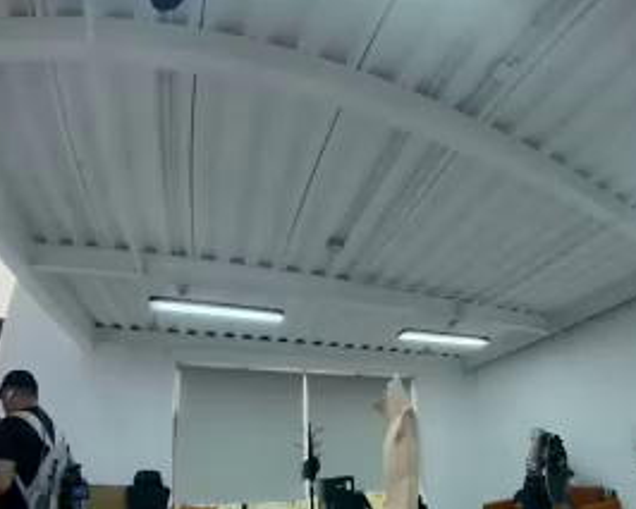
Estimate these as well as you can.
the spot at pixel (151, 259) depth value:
315.9cm
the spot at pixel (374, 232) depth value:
289.6cm
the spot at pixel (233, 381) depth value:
480.8cm
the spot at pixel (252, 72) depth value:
161.6cm
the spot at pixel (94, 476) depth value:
370.3cm
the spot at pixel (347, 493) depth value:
382.0cm
